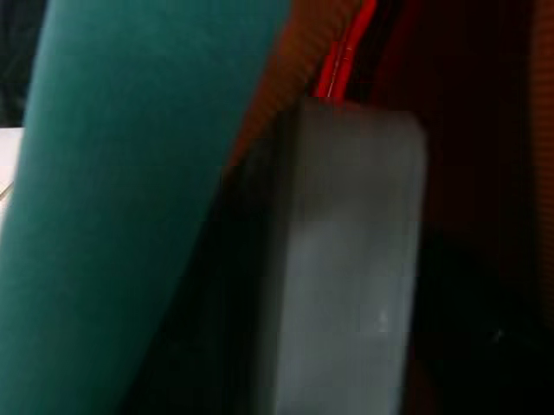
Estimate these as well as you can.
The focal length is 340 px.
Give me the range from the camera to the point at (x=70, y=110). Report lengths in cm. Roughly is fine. 5 cm
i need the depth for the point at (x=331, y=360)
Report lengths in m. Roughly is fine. 0.06 m
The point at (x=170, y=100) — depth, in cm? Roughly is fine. 5 cm
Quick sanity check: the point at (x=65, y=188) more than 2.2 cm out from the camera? Yes
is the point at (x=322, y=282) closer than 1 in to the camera No
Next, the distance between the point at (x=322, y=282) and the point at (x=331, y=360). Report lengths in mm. 13 mm
